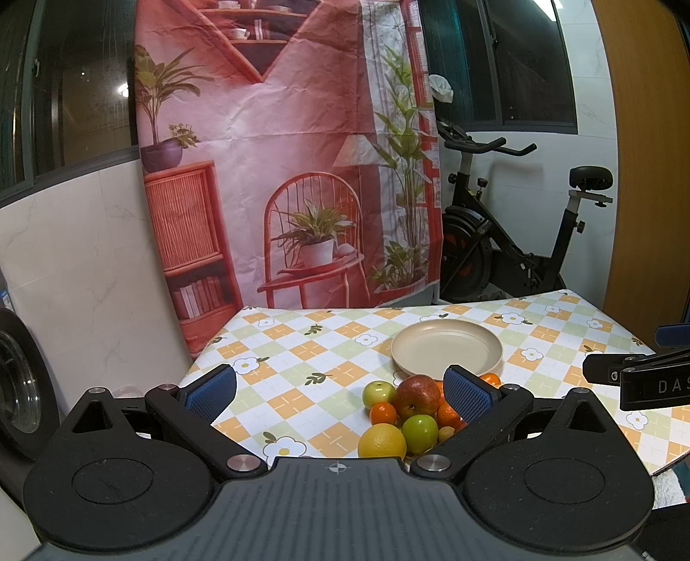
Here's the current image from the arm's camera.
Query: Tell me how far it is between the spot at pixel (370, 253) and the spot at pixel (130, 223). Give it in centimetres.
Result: 96 cm
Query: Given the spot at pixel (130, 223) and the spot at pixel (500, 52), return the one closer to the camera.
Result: the spot at pixel (130, 223)
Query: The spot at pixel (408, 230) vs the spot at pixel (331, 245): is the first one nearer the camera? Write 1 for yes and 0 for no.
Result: 0
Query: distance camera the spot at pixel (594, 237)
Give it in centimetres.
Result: 121 cm
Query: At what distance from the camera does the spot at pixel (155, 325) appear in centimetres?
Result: 113 cm
